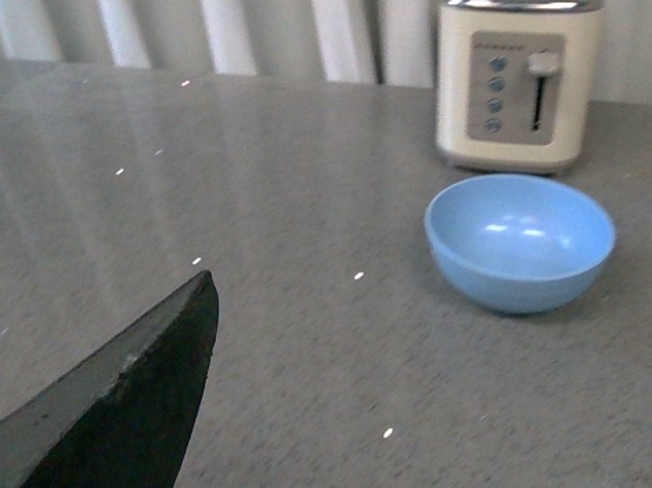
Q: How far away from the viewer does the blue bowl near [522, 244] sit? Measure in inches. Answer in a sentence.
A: From the viewpoint of this photo, the blue bowl near [522, 244] is 18 in away.
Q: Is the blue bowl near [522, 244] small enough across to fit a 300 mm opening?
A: yes
